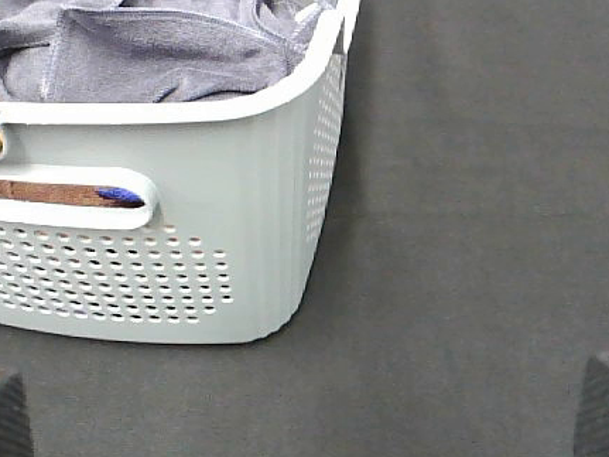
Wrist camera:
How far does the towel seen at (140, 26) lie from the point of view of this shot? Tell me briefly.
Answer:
0.431 meters from the camera.
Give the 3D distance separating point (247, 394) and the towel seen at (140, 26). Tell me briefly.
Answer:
It comes to 0.232 meters.
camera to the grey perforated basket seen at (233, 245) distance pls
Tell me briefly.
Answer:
About 0.324 meters from the camera.
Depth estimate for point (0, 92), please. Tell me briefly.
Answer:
Roughly 0.434 meters from the viewpoint.
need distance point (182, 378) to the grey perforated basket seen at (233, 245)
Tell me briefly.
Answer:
0.113 meters or so.
